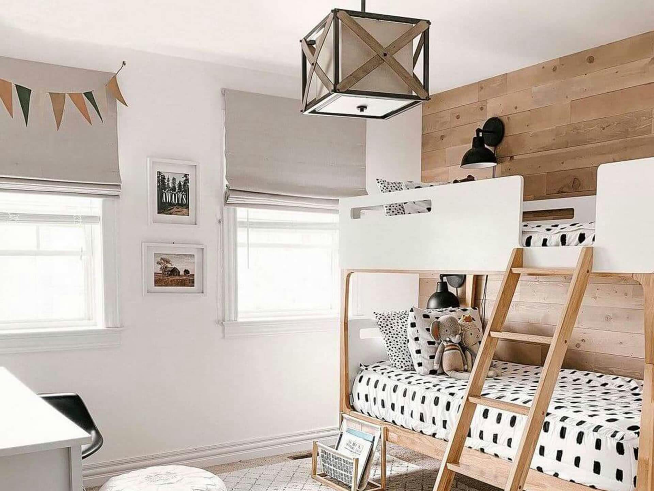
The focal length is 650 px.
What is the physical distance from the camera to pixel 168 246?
3.75 m

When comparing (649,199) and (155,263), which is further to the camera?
(155,263)

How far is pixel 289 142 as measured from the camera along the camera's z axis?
412cm

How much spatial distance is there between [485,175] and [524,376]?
1.43m

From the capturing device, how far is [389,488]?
11.3ft

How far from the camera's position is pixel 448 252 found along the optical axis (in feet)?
9.86

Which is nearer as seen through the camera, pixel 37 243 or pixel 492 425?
pixel 492 425

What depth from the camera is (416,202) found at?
344cm

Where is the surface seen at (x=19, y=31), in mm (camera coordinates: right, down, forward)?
(-1567, -1086, 3287)

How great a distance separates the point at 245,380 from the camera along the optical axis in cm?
402

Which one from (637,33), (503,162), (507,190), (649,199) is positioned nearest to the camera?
(649,199)

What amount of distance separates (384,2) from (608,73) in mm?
1386

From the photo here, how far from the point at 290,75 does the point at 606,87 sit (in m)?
1.89

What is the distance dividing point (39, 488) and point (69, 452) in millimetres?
106

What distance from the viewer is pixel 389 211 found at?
3.51 metres

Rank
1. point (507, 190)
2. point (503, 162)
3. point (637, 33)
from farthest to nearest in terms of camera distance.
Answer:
point (503, 162)
point (637, 33)
point (507, 190)

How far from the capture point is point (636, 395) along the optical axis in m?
2.92

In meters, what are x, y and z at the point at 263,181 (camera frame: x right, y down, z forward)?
(-0.40, -0.40, 4.02)

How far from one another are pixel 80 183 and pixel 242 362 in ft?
4.69

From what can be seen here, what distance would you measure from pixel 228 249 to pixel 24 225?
44.8 inches

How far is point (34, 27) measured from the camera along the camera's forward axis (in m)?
3.24

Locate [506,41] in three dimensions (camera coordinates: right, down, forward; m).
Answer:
(0.96, -1.10, 3.46)
